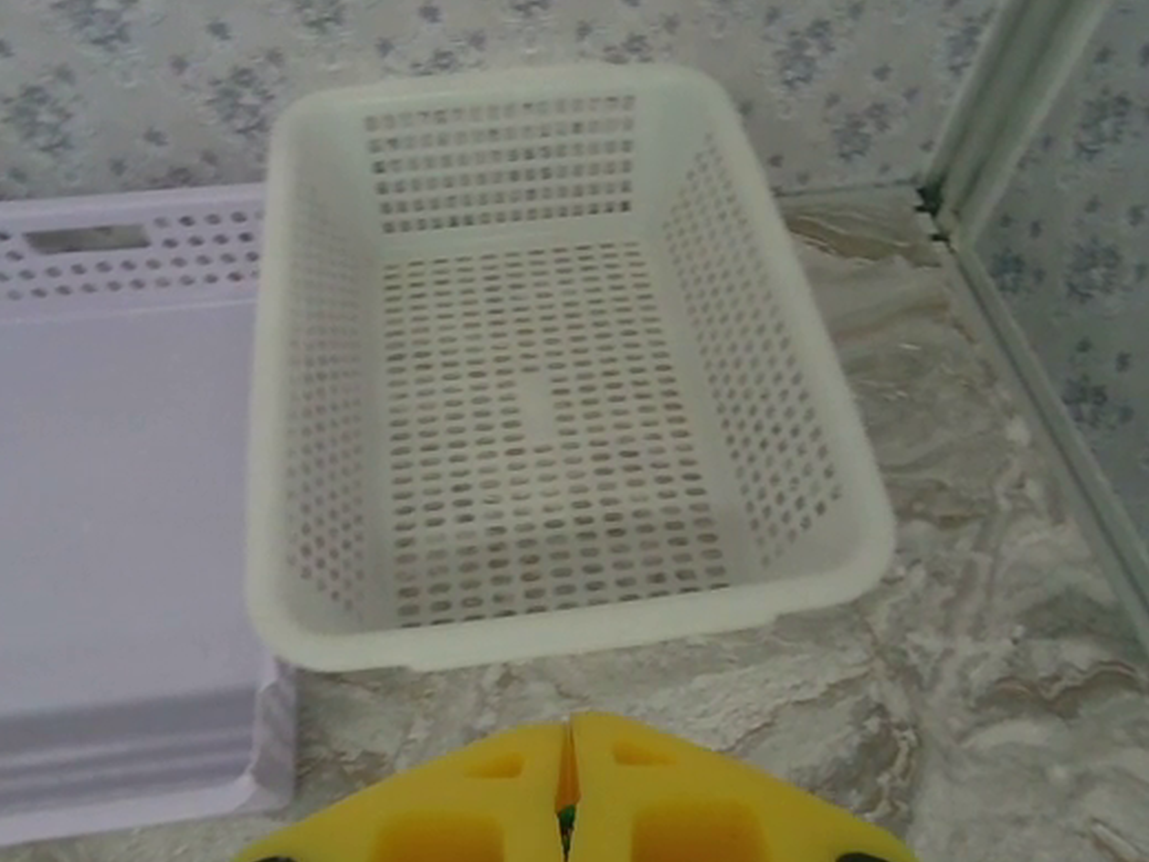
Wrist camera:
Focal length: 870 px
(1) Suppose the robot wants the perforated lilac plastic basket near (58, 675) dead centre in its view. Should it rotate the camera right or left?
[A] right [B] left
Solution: [B]
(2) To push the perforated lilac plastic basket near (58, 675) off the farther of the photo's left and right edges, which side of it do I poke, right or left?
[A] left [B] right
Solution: [A]
